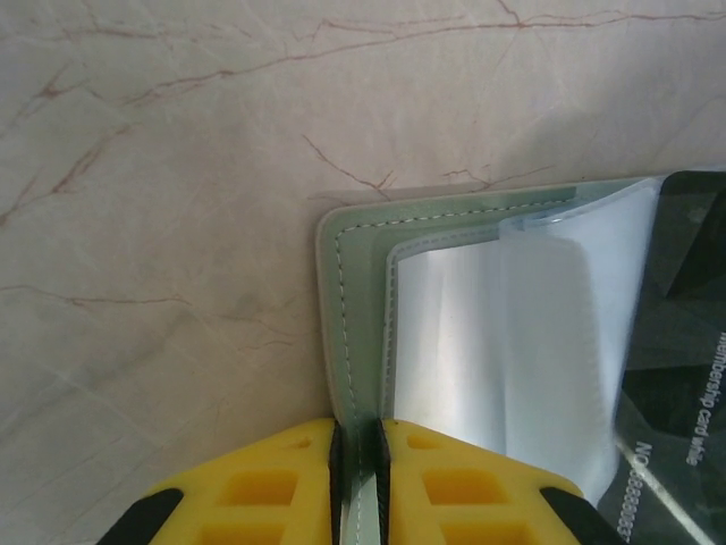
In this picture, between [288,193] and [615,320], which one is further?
[615,320]

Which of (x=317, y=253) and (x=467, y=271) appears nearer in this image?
(x=317, y=253)

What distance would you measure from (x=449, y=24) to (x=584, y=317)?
93 mm

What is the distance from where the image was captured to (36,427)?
0.069 metres

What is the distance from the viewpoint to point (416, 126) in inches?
3.11

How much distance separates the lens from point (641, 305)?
139mm

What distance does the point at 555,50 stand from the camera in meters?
0.085

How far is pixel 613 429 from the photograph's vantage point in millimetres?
141

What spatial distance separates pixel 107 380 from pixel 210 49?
54mm

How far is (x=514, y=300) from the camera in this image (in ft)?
0.396

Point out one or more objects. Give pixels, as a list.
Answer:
- dark credit card [681,375]

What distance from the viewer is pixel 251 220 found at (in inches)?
2.86

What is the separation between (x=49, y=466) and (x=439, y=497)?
0.064 meters

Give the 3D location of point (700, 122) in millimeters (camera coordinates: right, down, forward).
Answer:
(85, -37, 108)

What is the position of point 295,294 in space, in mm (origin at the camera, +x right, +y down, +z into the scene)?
(-11, 4, 80)

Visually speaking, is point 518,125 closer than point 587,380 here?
Yes

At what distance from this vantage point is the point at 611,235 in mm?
126

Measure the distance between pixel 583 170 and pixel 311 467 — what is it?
0.083 metres
